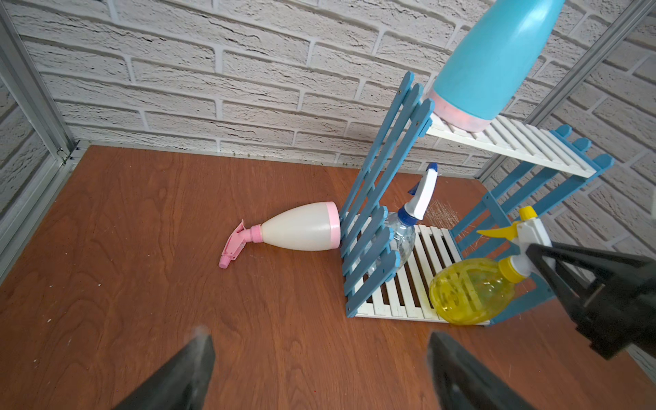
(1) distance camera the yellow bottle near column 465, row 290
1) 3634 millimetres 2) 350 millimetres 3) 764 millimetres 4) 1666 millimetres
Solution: 2
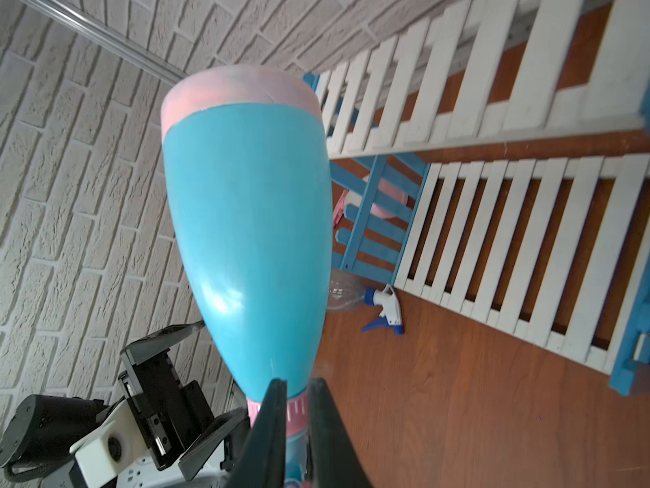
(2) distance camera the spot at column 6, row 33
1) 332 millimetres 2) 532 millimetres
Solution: 2
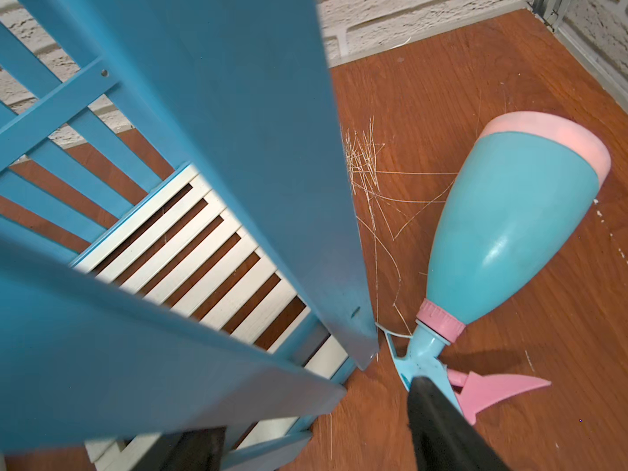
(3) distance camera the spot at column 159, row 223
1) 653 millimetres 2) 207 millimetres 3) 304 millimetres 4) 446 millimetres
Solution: 3
